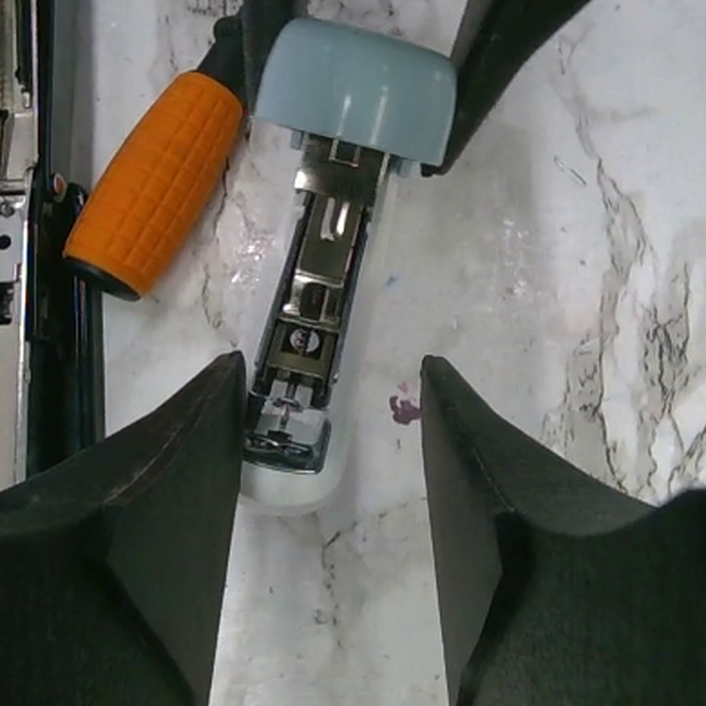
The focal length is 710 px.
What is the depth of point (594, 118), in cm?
22.3
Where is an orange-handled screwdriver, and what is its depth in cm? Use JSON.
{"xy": [154, 189], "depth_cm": 18.4}
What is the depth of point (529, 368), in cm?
20.8
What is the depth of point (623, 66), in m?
0.227
